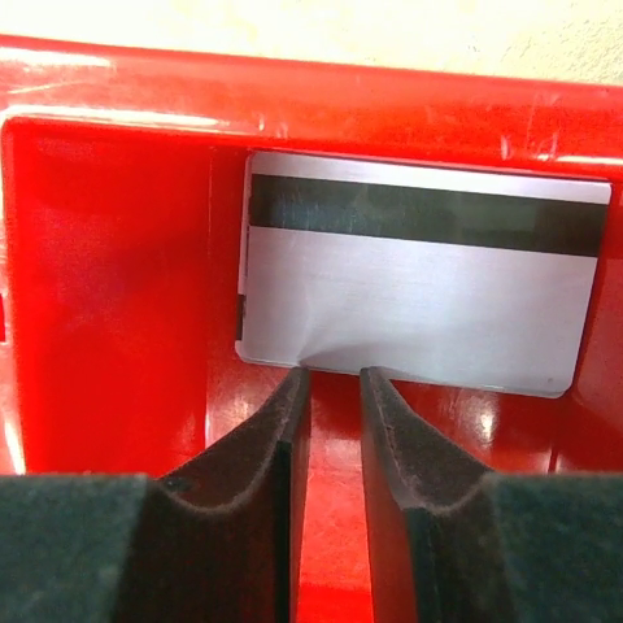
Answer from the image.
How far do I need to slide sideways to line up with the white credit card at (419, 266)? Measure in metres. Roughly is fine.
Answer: right by 0.02m
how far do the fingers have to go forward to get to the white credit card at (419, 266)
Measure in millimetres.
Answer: roughly 15mm
